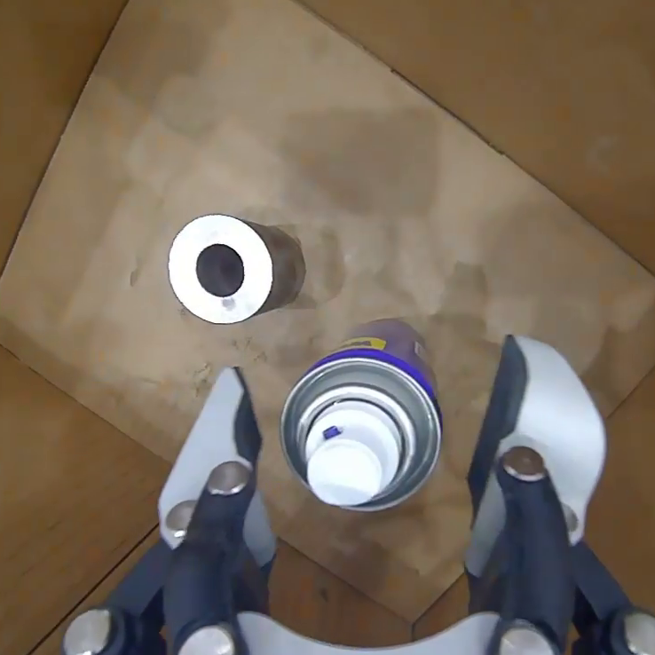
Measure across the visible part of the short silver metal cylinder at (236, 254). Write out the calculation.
True size ≈ 3.7 cm
Endpoints: (236, 218), (236, 321)
Size in pixels = 321 − 218 = 103 px
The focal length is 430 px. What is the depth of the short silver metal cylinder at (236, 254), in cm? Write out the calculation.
Depth = focal length × true size / size in pixels = 430 × 3.7 / 103 = 15.4 cm
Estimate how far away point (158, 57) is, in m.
0.193
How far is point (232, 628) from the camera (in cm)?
6.3
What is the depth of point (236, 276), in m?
0.158
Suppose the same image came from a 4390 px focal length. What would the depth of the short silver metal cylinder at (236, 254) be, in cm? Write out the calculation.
Depth = focal length × true size / size in pixels = 4390 × 3.7 / 103 = 157.7 cm
